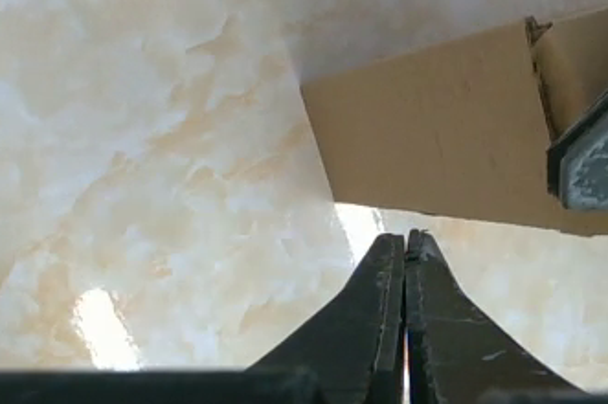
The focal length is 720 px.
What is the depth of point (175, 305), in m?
0.321
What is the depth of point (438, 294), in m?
0.108
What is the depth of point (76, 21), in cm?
30.4
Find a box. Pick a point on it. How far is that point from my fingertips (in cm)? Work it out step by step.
Where the fingertips would meet: pixel (405, 251), depth ≈ 14.9 cm
Box: pixel (441, 129), depth ≈ 24.4 cm
Ahead = object depth − fingertip depth = 24.4 − 14.9 = 9.5 cm
Right of the fingertips ≈ 1.3 cm
Down from the fingertips ≈ -2.9 cm
Straight-line distance = √(ahead² + right² + down²) = √(9.5² + 1.3² + (-2.9)²) = 10.0 cm
